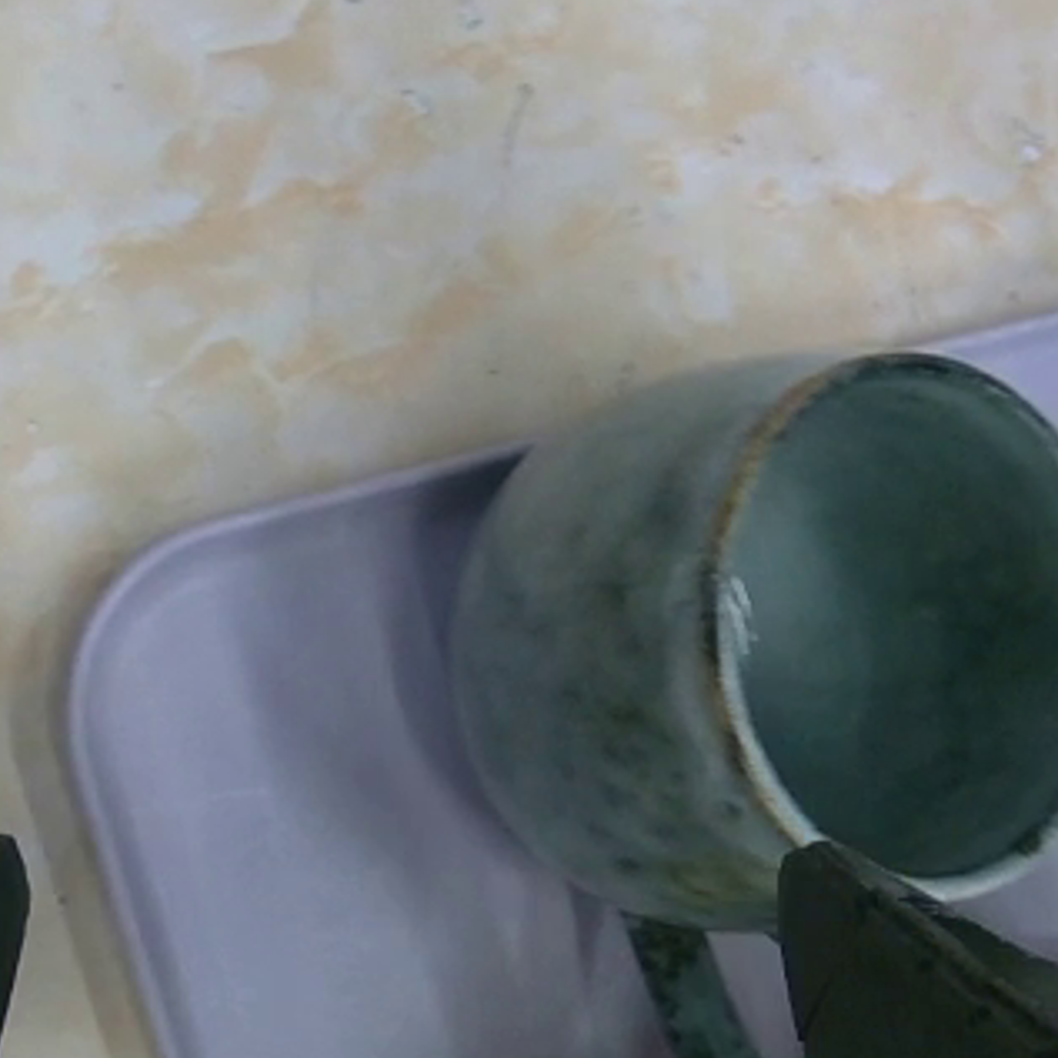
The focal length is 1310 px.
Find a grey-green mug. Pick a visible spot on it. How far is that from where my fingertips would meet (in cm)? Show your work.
Where the fingertips would meet: at (402, 878), depth ≈ 14.9 cm
Grey-green mug: at (789, 605), depth ≈ 25.4 cm
Ahead = object depth - fingertip depth = 25.4 - 14.9 = 10.5 cm
Right of the fingertips ≈ 7.6 cm
Down from the fingertips ≈ -3.9 cm
Straight-line distance = √(ahead² + right² + down²) = √(10.5² + 7.6² + (-3.9)²) = 13.5 cm
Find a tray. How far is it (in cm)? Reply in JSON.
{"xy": [388, 1009], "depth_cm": 24.3}
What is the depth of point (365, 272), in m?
0.250
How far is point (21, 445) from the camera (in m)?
0.224
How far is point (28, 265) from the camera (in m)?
0.225
